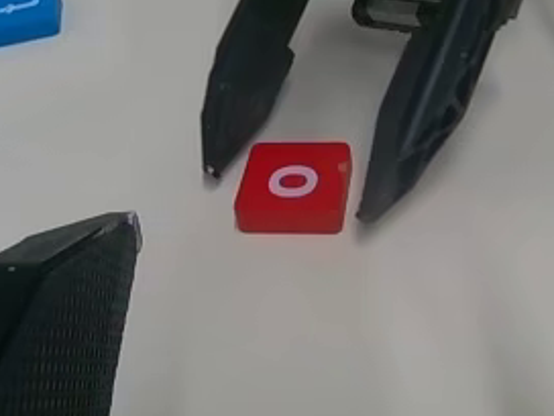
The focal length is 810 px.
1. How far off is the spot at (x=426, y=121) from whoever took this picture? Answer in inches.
8.5 in
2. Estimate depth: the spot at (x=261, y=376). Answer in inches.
7.8 in
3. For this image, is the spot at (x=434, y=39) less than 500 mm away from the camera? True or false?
true
